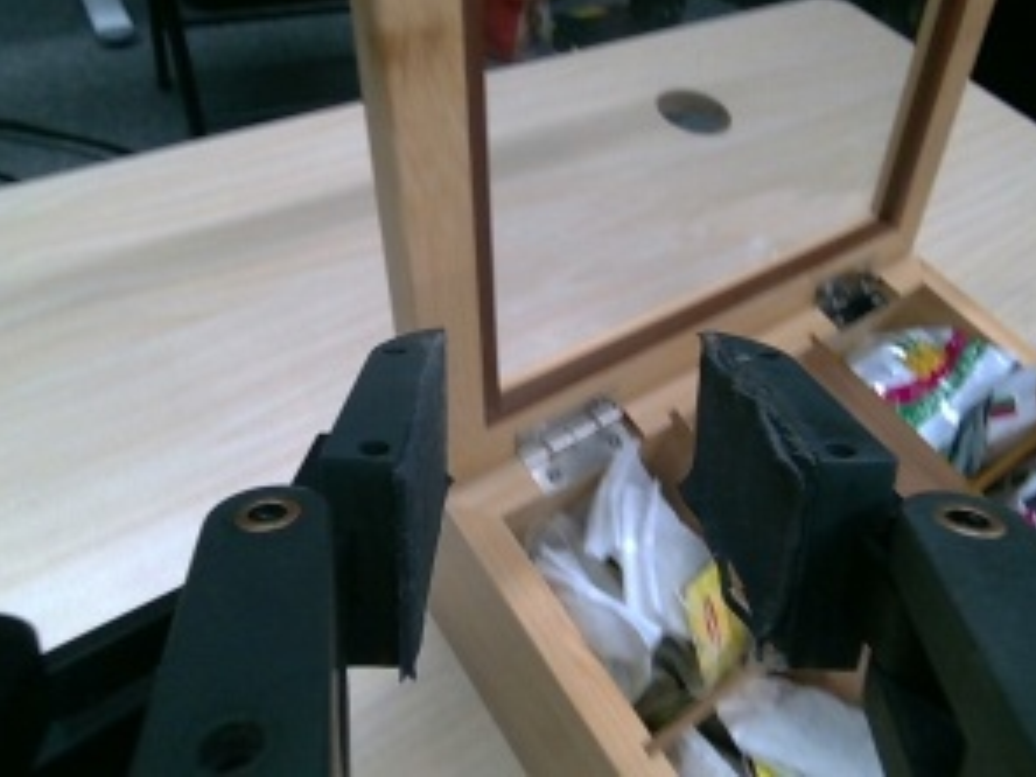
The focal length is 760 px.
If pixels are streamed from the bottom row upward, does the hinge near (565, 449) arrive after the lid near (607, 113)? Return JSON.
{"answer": "no"}

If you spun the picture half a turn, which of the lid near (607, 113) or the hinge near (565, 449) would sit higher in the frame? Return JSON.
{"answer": "the hinge"}

